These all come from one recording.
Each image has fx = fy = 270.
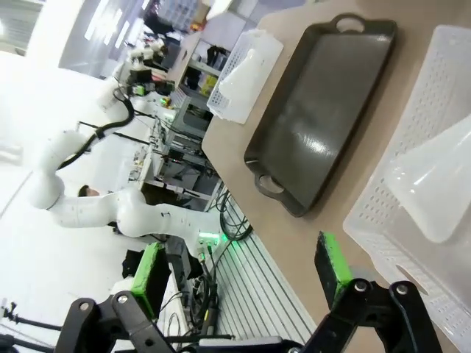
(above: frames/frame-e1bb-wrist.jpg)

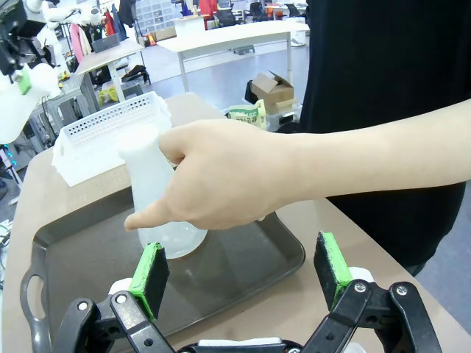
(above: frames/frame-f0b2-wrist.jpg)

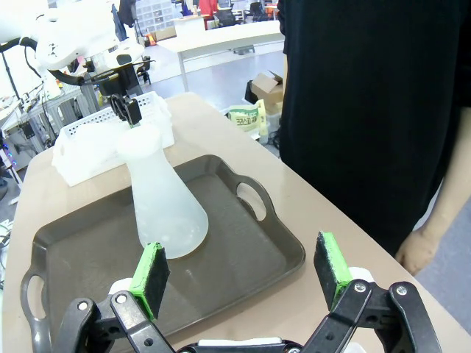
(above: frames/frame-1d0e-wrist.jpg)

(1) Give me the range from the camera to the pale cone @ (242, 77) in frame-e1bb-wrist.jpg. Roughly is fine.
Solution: 0.7 metres
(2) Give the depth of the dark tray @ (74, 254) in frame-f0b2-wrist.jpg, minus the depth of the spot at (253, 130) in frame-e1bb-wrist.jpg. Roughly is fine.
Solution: -0.3 metres
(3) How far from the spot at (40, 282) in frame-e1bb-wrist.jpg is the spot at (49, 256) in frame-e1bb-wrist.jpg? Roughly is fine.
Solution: 0.4 metres
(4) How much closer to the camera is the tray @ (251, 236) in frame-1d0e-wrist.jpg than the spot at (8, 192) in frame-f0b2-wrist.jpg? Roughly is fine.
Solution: 1.7 metres
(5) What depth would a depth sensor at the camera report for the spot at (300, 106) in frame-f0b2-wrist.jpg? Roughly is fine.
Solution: 2.2 metres
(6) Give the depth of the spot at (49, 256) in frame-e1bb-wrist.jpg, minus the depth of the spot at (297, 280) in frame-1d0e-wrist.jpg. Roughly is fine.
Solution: 2.1 metres
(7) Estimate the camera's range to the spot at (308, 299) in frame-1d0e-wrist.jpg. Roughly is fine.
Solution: 0.3 metres
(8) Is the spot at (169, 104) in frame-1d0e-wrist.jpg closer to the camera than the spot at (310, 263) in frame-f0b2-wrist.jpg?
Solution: no
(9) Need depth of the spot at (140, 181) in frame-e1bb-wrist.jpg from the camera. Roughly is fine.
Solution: 2.5 metres
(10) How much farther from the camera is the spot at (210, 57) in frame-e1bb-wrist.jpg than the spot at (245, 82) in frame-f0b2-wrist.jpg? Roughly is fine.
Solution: 0.6 metres
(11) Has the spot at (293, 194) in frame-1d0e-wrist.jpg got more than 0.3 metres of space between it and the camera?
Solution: yes
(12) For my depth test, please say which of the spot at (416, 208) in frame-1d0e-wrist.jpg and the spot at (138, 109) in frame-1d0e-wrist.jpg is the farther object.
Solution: the spot at (138, 109) in frame-1d0e-wrist.jpg
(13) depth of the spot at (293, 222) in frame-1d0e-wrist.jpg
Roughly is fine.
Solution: 0.4 metres
